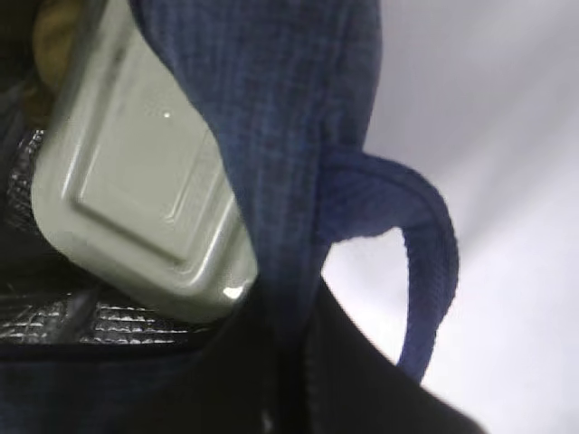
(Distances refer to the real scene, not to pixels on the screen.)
### Please estimate how far point [494, 365] lies from point [552, 416]. Reply in plain English.
The actual distance between point [494, 365] and point [552, 416] is close to 3.8 cm.

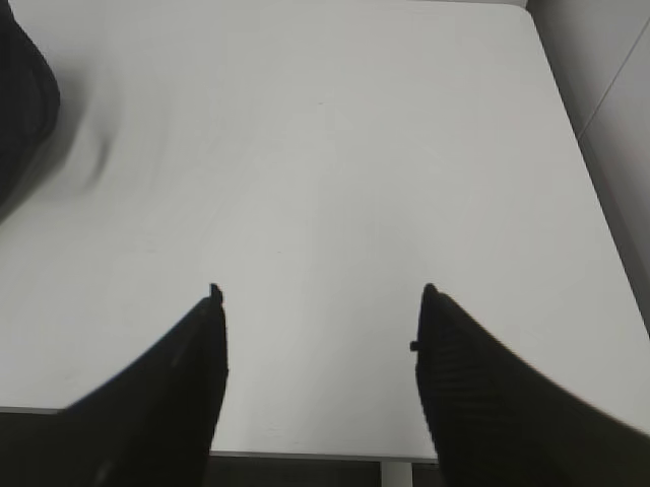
### Please estimate how far point [254, 321] lies from point [94, 415]. Reply in plain English.
The actual distance between point [254, 321] and point [94, 415] is close to 35.9 cm.

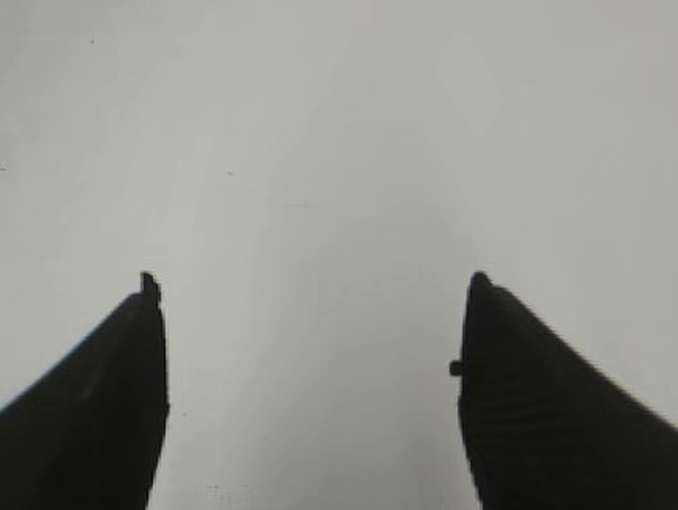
### Please estimate how far point [13, 196] lies from point [528, 390]. Reply in plain English.
The actual distance between point [13, 196] and point [528, 390] is close to 35.0 cm.

